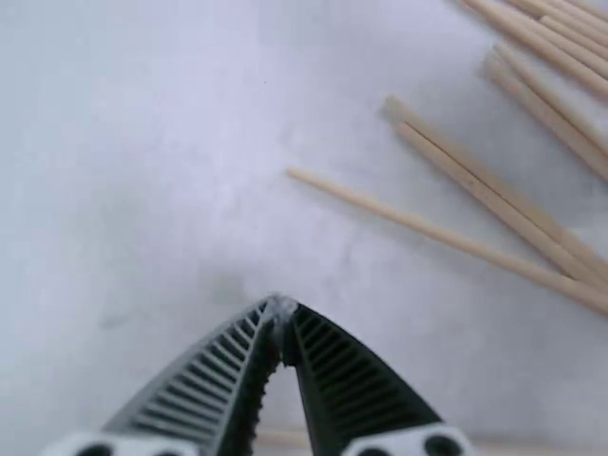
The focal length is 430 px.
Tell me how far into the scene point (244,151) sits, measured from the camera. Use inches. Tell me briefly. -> From the lens, point (244,151) is about 7.4 inches away.
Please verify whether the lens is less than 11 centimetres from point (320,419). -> Yes.
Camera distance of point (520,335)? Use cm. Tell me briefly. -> Point (520,335) has a depth from the camera of 14.5 centimetres.
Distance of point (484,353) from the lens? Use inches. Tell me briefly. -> From the lens, point (484,353) is about 5.7 inches away.
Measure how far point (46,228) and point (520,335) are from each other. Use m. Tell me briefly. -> The direct distance between point (46,228) and point (520,335) works out to 0.193 metres.
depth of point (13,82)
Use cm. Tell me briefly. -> Point (13,82) has a depth from the camera of 22.7 centimetres.
